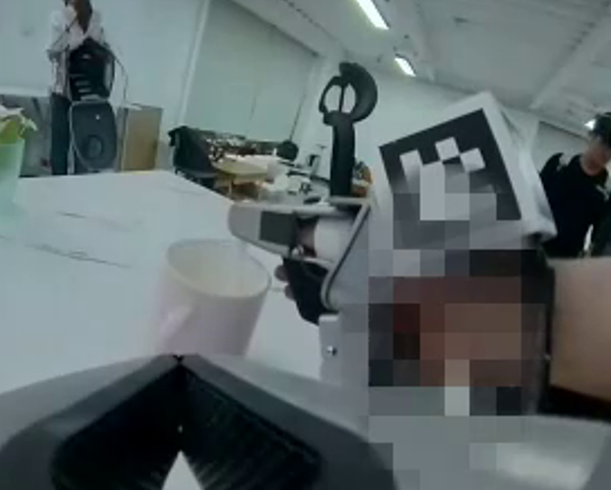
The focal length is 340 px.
Give the pixel coordinates of any cup.
(210, 300)
Find the depth of the surface at (50, 338). (Unit: m) Leave out the unit.
0.21
